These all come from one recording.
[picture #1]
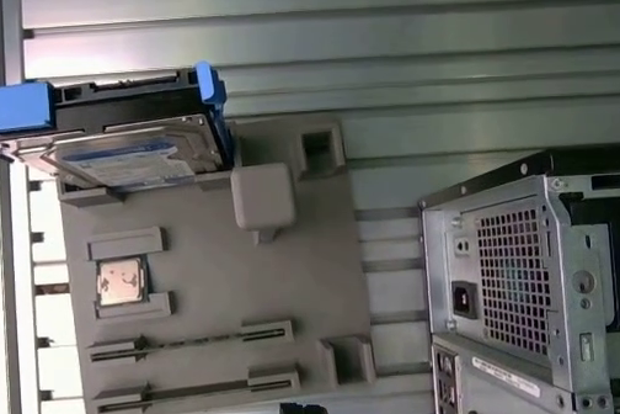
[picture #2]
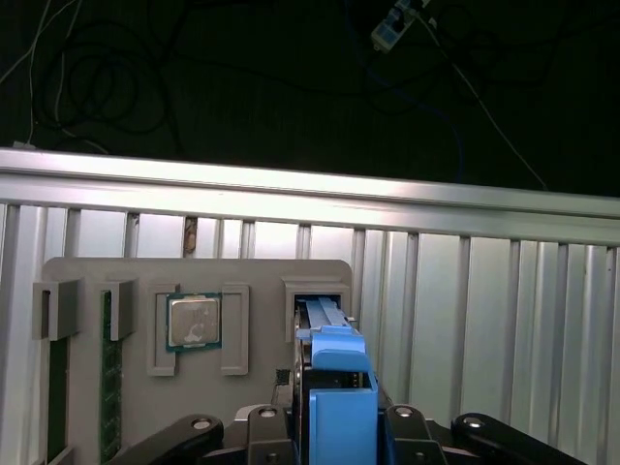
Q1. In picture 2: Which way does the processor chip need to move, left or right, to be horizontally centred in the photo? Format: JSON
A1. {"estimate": "right"}

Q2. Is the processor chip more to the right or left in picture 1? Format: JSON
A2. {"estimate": "left"}

